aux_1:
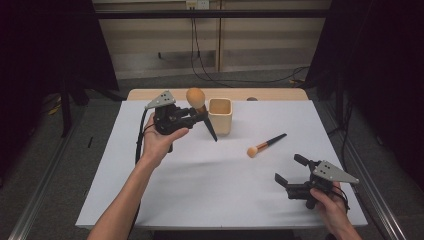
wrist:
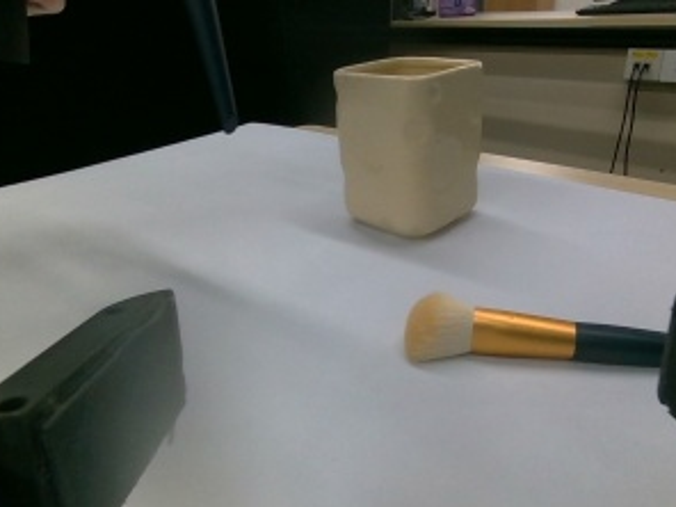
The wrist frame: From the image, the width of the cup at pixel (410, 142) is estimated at 9.6 cm.
